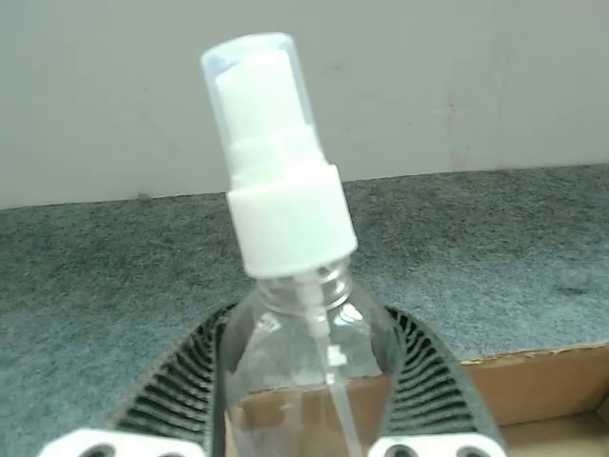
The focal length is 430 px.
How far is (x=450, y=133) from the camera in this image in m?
0.319

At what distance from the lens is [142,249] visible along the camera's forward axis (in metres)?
0.264

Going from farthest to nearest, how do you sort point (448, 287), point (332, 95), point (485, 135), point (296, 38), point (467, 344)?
1. point (485, 135)
2. point (332, 95)
3. point (296, 38)
4. point (448, 287)
5. point (467, 344)

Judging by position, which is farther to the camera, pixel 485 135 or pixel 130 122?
pixel 485 135

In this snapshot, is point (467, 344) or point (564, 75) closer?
point (467, 344)

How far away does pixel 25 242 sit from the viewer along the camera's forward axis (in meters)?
0.271

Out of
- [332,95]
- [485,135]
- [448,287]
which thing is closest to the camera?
[448,287]

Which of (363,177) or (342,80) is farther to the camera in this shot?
(363,177)

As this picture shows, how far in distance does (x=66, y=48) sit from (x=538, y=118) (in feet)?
1.046

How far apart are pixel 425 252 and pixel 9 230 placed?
268mm

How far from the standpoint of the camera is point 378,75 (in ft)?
0.934

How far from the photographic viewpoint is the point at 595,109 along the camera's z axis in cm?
32.3

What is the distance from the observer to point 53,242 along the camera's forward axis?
271mm

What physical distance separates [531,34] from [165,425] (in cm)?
31.1

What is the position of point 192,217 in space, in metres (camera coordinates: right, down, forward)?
(-0.083, -0.008, 0.291)

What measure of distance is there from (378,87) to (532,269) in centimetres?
15.1

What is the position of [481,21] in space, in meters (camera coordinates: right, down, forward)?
(0.105, -0.132, 0.273)

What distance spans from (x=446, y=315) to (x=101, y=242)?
0.211 m

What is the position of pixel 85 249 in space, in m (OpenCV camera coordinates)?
(-0.141, 0.013, 0.264)

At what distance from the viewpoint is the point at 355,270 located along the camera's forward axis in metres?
0.248

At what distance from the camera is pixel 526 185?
32.6 centimetres

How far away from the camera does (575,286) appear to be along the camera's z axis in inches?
9.39

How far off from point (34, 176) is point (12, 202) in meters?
0.029
